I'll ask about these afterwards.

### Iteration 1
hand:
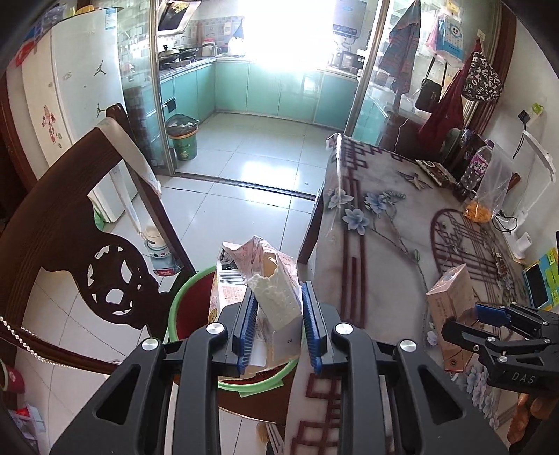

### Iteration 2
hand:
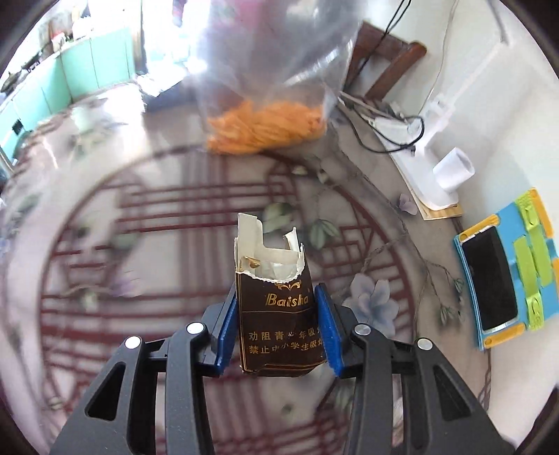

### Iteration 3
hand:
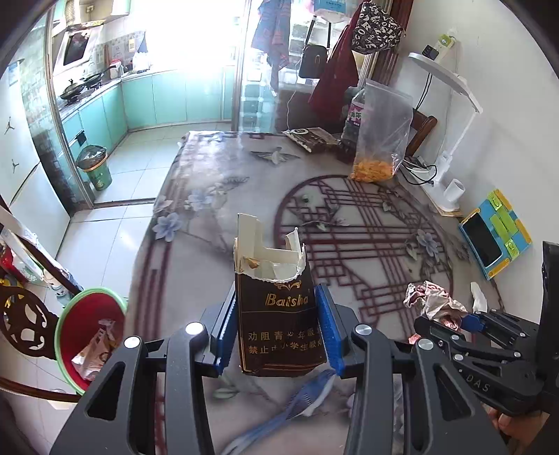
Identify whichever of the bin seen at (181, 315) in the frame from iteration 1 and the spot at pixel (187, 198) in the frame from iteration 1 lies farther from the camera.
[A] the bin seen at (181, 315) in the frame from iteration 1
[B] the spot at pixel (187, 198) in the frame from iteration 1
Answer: B
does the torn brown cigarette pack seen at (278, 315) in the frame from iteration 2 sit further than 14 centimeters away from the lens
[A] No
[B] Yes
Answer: A

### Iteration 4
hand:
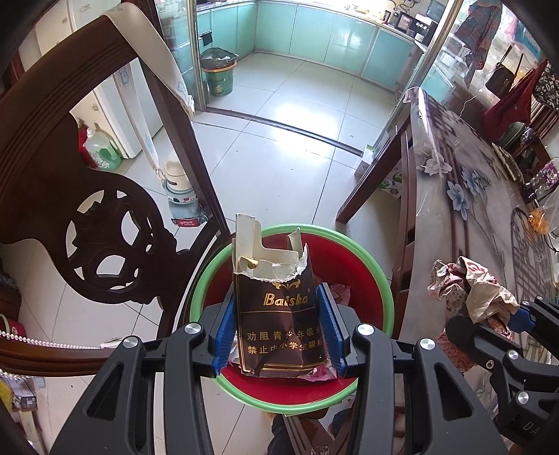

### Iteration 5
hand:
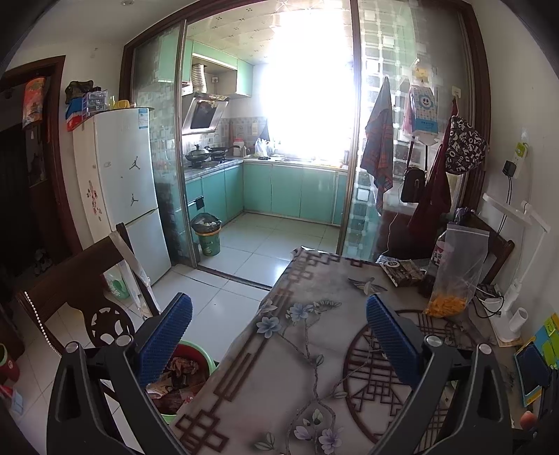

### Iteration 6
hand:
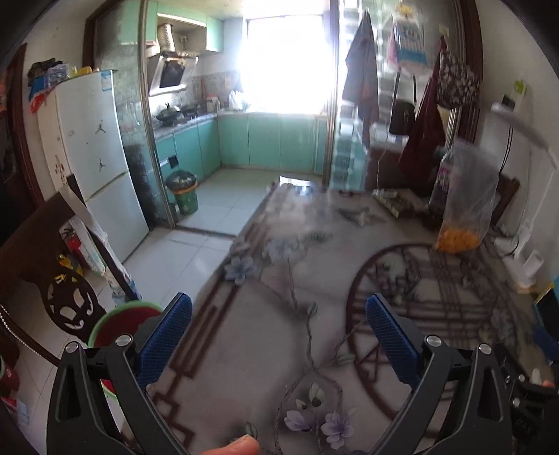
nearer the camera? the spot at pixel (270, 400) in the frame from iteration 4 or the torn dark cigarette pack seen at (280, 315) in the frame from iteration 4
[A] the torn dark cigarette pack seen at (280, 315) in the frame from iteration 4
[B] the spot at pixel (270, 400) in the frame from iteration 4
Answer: A
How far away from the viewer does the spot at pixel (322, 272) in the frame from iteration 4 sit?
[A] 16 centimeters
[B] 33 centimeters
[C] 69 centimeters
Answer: B
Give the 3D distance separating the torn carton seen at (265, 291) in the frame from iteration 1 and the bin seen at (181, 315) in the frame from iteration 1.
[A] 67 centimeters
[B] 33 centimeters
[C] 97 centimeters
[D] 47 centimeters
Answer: B
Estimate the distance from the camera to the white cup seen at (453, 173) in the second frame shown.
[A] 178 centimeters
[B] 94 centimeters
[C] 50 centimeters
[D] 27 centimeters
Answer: D
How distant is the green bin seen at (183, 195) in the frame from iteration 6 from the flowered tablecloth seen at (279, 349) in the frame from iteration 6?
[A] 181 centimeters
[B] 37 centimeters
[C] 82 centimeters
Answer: A
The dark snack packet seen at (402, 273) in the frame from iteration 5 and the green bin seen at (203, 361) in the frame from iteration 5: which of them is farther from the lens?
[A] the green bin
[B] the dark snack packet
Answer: B
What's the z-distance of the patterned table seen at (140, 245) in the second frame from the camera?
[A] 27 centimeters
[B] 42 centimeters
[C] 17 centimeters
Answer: C
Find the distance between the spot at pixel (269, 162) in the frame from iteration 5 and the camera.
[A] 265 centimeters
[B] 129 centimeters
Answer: A
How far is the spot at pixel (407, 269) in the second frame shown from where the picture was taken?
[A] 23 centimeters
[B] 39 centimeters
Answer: A
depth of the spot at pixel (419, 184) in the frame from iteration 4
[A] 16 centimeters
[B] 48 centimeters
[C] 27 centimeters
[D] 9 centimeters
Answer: C
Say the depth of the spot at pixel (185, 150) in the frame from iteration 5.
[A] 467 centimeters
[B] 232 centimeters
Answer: B
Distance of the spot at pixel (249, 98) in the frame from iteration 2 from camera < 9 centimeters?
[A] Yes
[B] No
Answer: B
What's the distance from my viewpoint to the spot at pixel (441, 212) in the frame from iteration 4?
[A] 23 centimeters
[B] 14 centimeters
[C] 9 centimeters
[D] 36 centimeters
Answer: A
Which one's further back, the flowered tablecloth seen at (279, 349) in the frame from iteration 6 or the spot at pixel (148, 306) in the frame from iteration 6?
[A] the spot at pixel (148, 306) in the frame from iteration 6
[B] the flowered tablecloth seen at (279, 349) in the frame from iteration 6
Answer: A
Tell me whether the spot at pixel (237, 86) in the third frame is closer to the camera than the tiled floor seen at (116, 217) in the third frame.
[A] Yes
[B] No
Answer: A
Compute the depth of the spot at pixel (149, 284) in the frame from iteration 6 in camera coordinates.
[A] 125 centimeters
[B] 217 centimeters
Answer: A
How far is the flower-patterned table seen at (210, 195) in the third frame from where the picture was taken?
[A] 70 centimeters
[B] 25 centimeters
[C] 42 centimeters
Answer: C
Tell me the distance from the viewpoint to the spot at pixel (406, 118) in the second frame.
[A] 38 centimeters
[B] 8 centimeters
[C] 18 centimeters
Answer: A
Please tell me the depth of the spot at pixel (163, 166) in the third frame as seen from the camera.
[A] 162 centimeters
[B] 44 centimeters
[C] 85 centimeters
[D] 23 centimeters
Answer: A
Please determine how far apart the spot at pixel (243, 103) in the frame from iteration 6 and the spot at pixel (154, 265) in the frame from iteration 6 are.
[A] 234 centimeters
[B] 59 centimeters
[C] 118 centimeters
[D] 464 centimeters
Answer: A
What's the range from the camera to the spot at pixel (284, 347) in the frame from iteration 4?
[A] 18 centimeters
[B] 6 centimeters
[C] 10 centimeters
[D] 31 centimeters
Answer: C
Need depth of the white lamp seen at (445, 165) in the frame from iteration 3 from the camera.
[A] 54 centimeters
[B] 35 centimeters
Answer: A
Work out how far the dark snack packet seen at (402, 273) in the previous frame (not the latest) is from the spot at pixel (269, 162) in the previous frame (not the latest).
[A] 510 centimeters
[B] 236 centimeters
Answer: B
